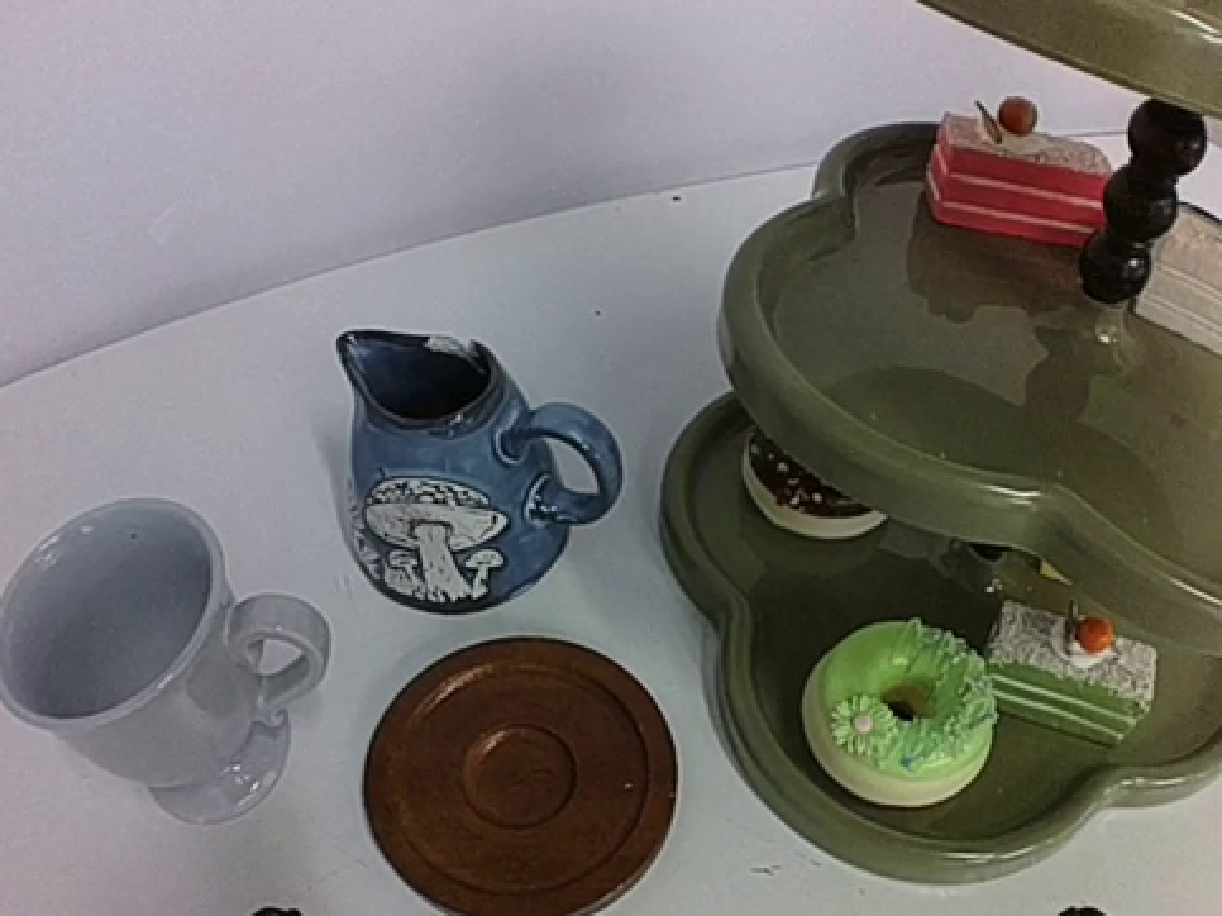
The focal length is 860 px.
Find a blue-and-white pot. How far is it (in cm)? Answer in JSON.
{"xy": [444, 479], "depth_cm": 29.8}
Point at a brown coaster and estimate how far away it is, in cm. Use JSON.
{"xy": [519, 778], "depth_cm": 28.7}
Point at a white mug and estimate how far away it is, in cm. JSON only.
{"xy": [127, 643], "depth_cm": 25.9}
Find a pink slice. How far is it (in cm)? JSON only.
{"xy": [1013, 175], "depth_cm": 26.8}
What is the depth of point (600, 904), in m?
0.258
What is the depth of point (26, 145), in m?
0.356
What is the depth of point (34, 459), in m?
0.388
